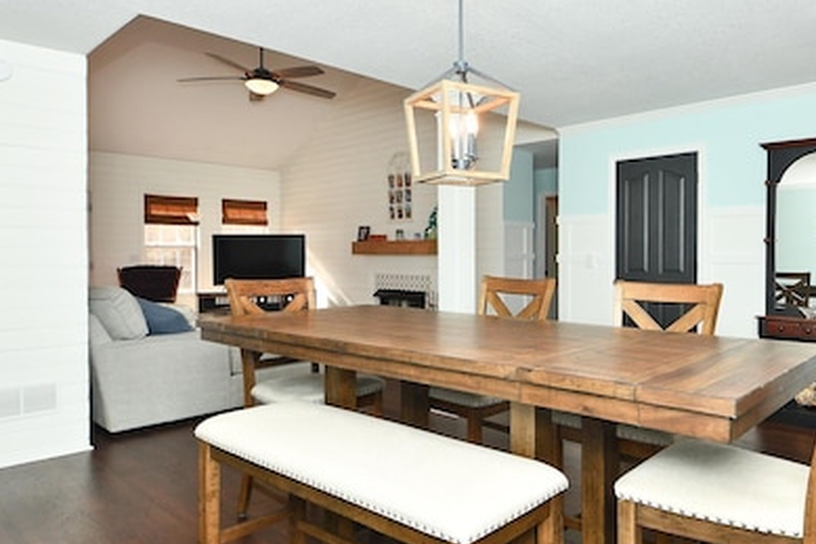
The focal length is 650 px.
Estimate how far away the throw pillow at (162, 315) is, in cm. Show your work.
Edge pixels: (136, 299), (193, 331)
Actual span ≈ 43.9 cm
Span in pixels = √((193 − 136)² + (331 − 299)²) = 65 px
Distance from the camera = focal length × actual span / span in pixels = 650 × 43.9 / 65 = 439.0 cm
